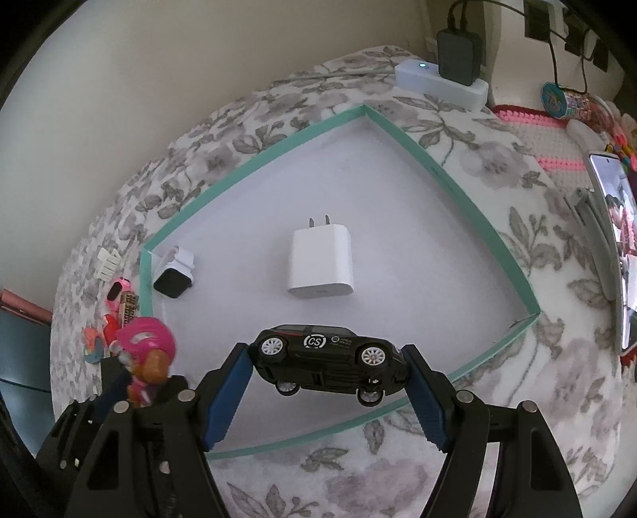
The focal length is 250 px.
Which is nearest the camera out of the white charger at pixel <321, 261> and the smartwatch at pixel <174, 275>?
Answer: The white charger
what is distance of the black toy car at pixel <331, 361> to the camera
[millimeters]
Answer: 96mm
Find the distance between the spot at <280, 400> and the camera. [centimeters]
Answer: 16.0cm
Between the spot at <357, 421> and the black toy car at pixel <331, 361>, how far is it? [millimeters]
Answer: 61mm
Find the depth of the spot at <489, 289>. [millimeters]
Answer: 139mm
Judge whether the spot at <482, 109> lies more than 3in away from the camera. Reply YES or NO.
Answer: YES
